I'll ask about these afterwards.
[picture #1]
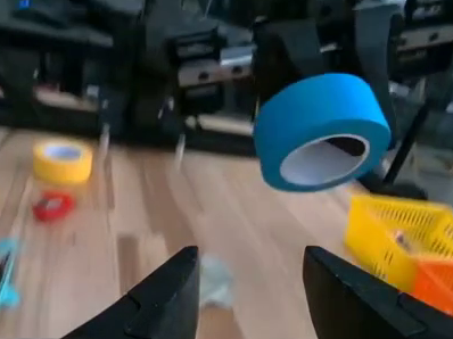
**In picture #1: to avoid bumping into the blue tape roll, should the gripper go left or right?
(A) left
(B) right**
A

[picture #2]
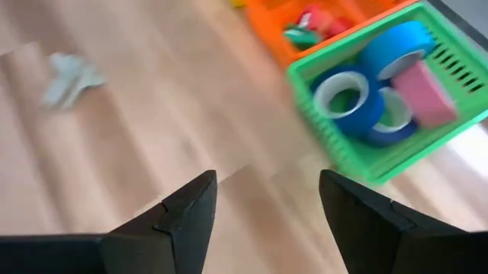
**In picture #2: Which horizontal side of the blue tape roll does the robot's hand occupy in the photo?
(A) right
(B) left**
B

